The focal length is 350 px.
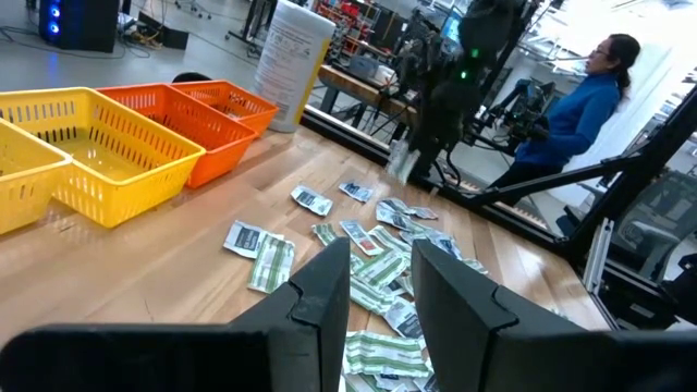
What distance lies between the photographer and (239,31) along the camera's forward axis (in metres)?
5.146

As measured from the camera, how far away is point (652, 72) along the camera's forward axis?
11.258 feet

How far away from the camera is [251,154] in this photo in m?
0.543

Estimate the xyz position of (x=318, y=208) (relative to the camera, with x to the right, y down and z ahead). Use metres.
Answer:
(-0.043, 0.011, 0.476)

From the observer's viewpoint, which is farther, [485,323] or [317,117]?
[317,117]

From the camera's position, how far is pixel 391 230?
51.6 centimetres

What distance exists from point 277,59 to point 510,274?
1.754ft

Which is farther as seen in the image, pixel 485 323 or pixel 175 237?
pixel 175 237

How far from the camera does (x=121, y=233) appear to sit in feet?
0.985

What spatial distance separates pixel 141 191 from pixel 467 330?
1.012 feet

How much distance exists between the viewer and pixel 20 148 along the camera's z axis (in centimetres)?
26.3

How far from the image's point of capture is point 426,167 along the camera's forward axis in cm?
73.4

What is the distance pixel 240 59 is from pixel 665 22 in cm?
477.3

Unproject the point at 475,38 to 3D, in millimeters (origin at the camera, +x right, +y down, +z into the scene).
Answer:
(165, -213, 463)

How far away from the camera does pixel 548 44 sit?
11.748 feet

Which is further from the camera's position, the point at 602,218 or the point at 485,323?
the point at 602,218

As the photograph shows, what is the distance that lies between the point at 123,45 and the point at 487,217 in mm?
4204

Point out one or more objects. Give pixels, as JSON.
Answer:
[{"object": "person", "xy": [576, 103]}]
